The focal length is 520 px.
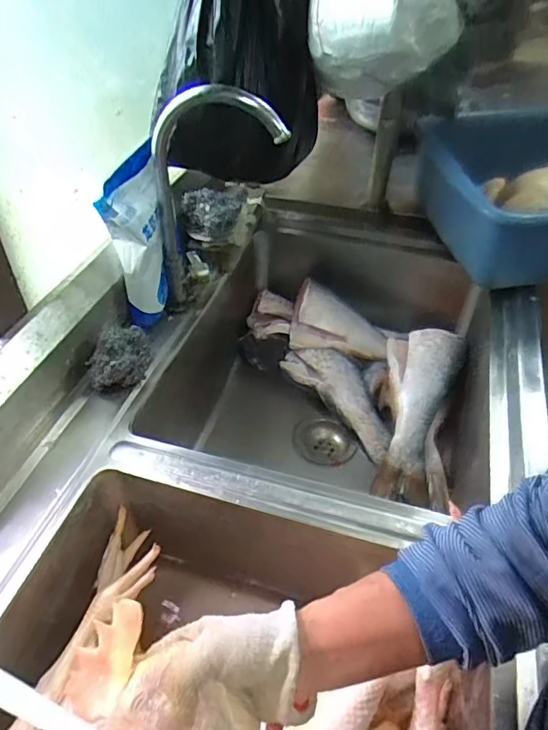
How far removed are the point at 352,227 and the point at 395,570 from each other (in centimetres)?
76.3

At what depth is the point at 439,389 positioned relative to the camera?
89.8 cm

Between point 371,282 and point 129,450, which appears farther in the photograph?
point 371,282

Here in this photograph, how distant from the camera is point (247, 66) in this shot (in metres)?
0.795

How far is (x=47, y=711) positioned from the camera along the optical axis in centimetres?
27.7

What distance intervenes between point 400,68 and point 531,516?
59.1cm

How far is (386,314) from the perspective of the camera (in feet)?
3.744

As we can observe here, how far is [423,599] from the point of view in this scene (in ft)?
1.099

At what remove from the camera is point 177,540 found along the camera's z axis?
0.652 m

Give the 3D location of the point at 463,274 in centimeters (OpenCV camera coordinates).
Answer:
(36.1, -17.3, 99.6)

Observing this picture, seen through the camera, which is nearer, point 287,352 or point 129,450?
point 129,450

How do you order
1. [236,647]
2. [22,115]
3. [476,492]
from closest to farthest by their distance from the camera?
1. [236,647]
2. [22,115]
3. [476,492]

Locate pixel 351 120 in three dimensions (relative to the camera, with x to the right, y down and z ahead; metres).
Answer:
(0.232, -0.732, 1.561)

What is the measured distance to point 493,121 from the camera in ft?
3.246

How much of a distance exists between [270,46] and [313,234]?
315 mm

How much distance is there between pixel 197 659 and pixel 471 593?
177 millimetres

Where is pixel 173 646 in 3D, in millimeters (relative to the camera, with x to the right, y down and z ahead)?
(-68, 192, 356)

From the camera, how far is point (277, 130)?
617 mm

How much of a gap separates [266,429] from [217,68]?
636 millimetres

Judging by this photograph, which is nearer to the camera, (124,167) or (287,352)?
(124,167)

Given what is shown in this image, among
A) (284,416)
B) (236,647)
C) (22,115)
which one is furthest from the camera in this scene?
(284,416)

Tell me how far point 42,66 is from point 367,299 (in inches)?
29.20

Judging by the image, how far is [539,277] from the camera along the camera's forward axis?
2.821 ft
